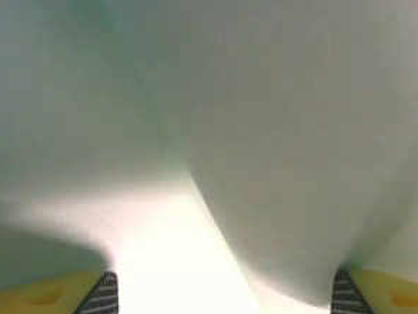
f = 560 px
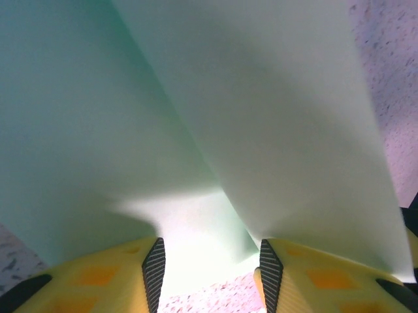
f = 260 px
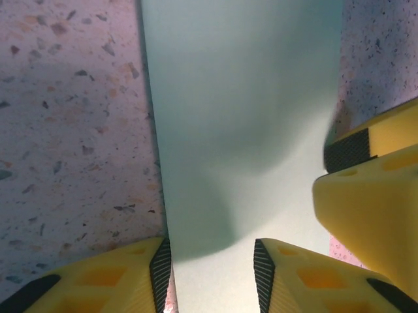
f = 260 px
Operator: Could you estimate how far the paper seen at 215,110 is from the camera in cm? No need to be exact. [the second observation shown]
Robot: 8
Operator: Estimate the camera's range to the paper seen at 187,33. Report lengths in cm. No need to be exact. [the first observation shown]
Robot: 8
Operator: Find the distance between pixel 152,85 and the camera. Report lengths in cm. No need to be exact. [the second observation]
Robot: 7
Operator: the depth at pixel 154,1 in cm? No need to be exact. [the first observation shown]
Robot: 7
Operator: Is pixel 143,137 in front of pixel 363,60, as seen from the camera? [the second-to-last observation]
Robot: yes
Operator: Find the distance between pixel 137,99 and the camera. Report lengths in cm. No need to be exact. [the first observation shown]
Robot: 8
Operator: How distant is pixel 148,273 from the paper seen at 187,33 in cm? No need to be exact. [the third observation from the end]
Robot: 5
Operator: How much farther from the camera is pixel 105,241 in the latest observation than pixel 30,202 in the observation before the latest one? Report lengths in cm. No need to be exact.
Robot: 2
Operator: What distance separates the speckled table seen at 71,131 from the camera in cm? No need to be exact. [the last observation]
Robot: 7
